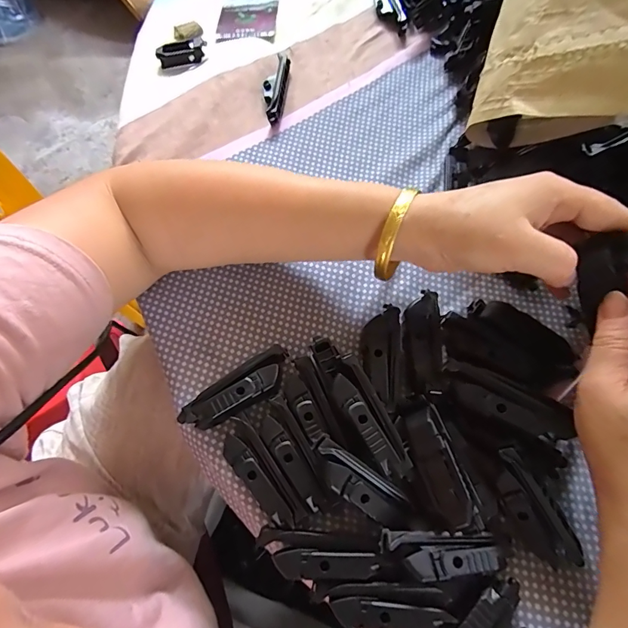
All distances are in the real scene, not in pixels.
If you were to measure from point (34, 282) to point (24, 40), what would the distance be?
87.21 inches

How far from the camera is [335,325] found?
29.8 cm

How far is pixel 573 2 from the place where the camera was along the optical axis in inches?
9.72

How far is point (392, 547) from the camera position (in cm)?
21.7

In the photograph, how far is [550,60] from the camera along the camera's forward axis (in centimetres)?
25.0

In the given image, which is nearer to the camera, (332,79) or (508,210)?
(508,210)

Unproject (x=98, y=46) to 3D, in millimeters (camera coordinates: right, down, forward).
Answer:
(-942, -1169, 1768)

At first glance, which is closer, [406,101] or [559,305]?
[559,305]

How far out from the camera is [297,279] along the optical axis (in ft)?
1.030

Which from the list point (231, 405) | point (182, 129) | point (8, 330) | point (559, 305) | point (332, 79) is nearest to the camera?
point (8, 330)

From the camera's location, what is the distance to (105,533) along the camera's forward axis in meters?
0.247

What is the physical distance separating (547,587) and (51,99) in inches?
77.68

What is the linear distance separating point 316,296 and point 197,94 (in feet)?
0.752

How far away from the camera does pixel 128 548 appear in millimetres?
252

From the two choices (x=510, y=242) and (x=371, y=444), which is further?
(x=371, y=444)

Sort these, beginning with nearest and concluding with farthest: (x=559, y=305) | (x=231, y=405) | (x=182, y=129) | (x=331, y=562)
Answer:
(x=331, y=562) → (x=231, y=405) → (x=559, y=305) → (x=182, y=129)

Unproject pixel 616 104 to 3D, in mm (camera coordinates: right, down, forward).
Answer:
(176, -121, 235)

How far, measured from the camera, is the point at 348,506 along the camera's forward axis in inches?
10.01

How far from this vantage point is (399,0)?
41.3cm

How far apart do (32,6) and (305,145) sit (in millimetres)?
2126

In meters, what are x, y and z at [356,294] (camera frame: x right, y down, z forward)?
(0.032, -0.015, 0.308)

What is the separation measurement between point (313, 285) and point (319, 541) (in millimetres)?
171

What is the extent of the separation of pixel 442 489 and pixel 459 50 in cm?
38.6
